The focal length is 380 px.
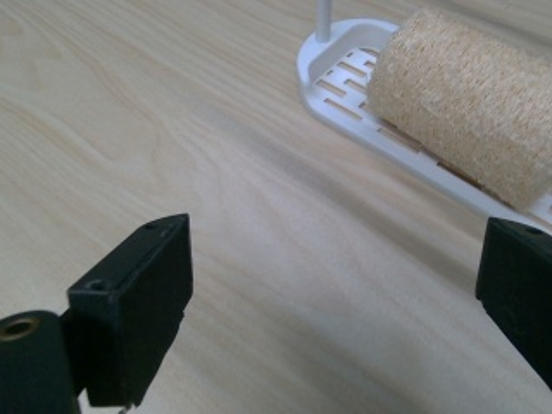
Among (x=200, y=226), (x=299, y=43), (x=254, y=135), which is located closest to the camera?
(x=200, y=226)

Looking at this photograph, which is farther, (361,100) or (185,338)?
(361,100)

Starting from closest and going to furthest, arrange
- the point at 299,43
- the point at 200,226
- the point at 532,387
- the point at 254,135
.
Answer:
the point at 532,387
the point at 200,226
the point at 254,135
the point at 299,43

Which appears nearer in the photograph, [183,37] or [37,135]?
[37,135]

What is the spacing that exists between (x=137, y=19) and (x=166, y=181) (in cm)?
12.7

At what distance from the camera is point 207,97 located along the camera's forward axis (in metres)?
0.198

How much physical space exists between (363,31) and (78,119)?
155mm

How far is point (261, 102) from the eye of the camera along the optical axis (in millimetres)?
194

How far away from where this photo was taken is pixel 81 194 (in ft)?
0.569

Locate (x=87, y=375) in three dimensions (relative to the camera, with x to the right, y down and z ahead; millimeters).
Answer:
(-32, 29, 66)

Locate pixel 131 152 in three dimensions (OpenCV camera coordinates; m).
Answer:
(-0.069, -0.026, 0.183)

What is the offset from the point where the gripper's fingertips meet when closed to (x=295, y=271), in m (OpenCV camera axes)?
(-0.007, 0.019, 0.036)

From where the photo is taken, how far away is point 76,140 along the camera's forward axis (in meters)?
0.189

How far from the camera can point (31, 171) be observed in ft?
0.597

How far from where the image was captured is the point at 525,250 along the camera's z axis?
76mm

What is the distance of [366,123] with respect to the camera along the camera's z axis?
17.9cm

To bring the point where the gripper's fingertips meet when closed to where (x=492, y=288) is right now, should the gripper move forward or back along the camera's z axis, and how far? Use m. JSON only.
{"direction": "back", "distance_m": 0.025}

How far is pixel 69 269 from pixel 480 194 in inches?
6.75

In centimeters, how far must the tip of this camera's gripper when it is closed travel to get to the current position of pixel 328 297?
4.1

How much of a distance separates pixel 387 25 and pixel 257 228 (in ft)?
0.425

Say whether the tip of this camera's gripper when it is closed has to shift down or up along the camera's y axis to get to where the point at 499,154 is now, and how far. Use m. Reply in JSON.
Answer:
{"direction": "up", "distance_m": 0.025}

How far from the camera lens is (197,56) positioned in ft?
0.705

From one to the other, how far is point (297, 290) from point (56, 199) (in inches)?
4.57

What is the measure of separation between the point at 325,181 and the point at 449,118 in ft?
0.187

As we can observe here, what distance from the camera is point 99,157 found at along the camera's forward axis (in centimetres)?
18.3

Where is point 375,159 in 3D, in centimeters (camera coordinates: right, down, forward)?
(4.6, -2.2, 17.1)

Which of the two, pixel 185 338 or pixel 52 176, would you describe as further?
pixel 52 176
